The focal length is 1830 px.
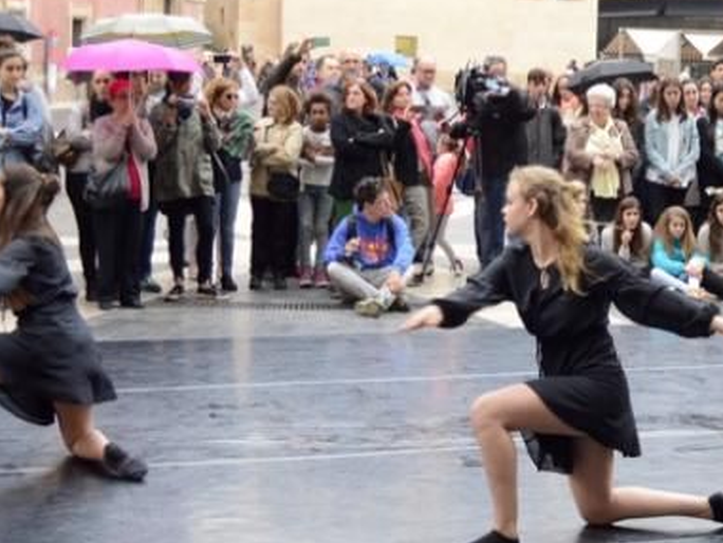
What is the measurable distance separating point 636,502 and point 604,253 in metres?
1.02

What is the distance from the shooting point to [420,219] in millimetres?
15563

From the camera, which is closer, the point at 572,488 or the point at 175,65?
the point at 572,488

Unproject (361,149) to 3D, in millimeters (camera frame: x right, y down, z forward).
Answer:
(2, -990, 14869)

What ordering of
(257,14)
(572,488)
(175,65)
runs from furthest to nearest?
(257,14) → (175,65) → (572,488)

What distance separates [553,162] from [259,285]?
118 inches

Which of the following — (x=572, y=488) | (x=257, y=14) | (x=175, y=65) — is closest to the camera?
(x=572, y=488)

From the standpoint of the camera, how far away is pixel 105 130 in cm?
1370

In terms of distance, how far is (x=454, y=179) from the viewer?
16.8 metres

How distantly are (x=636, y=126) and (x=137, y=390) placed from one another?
7032 millimetres

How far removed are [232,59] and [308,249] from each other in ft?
21.3

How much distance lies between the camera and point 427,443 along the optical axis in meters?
9.19

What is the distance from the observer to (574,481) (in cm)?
713

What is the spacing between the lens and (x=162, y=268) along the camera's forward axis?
16245mm

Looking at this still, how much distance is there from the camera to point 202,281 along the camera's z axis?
14743mm

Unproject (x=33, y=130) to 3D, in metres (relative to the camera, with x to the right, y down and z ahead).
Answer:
(-2.42, -1.05, 13.82)

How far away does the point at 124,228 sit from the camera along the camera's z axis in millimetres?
14048

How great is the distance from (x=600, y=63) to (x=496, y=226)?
187 cm

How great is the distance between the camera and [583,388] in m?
6.74

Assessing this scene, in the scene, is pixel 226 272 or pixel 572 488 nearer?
pixel 572 488

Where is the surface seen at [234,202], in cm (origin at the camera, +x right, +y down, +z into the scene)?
(-106, -58, 1558)

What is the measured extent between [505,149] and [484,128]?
0.25 meters

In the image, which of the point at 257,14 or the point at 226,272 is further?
the point at 257,14
